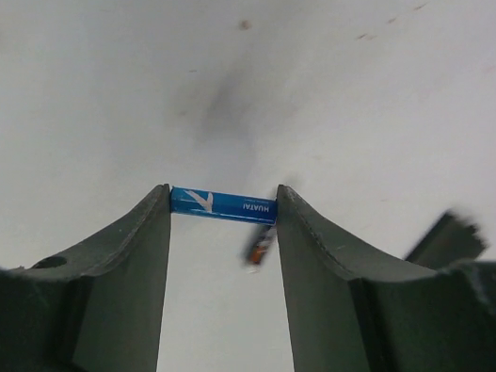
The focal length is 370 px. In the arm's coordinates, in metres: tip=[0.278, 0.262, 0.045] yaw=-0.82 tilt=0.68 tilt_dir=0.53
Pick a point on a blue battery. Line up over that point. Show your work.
Blue battery: at (202, 203)
Going straight down, the gripper lands at: (224, 191)
Gap right in the image ≈ -0.009 m
Gap up in the image ≈ -0.002 m
Image right, in the arm's axes = (cos(yaw), sin(yaw)) = (cos(-0.82), sin(-0.82)) = (0.682, -0.731)
Image up, in the arm's axes = (-sin(yaw), cos(yaw)) = (0.731, 0.682)
Move = gap right × image right + gap up × image up = -0.009 × (0.682, -0.731) + (-0.002) × (0.731, 0.682) = (-0.008, 0.005) m
Goal = tip + move = (0.278, 0.262) + (-0.008, 0.005) = (0.270, 0.267) m
Distance to move = √((-0.008)² + 0.005²) = 0.009 m
Lined up already (within 0.02 m)? 0.009 < 0.02, so yes
